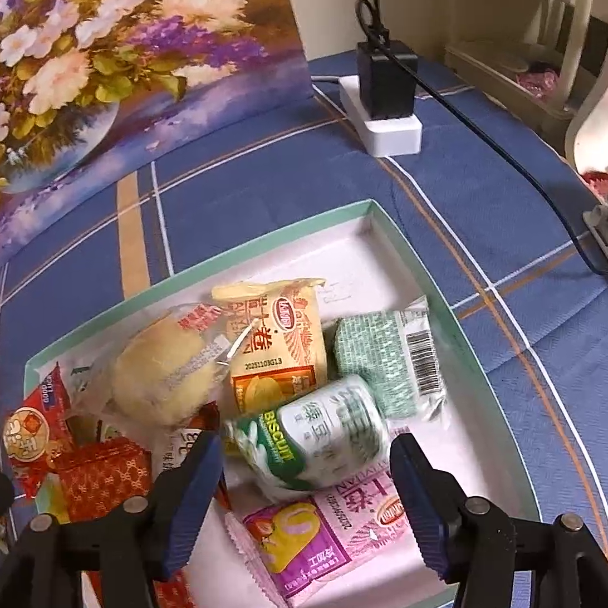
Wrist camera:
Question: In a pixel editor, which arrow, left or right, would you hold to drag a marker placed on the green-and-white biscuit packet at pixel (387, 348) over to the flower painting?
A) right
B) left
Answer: B

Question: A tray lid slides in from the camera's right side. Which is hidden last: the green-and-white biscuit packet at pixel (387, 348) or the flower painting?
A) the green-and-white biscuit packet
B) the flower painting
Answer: B

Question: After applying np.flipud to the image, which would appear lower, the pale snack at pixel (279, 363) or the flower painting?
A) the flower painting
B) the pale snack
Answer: A

